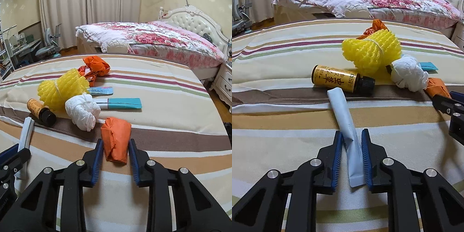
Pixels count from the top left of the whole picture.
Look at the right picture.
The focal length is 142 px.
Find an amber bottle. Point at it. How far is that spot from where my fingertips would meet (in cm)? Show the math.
Where the fingertips would meet: at (351, 137), depth ≈ 13.1 cm
Amber bottle: at (335, 82), depth ≈ 15.2 cm
Forward = object depth - fingertip depth = 15.2 - 13.1 = 2.1 cm
Right of the fingertips ≈ -1.6 cm
Down from the fingertips ≈ -5.5 cm
Straight-line distance = √(forward² + right² + down²) = √(2.1² + (-1.6)² + (-5.5)²) = 6.1 cm
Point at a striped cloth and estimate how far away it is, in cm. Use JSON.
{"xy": [257, 130], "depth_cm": 12.3}
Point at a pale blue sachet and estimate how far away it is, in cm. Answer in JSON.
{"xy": [347, 130], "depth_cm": 12.2}
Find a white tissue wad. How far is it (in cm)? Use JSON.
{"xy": [409, 78], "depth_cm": 15.2}
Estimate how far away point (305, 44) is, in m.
0.234
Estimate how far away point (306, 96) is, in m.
0.156
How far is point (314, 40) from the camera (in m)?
0.244
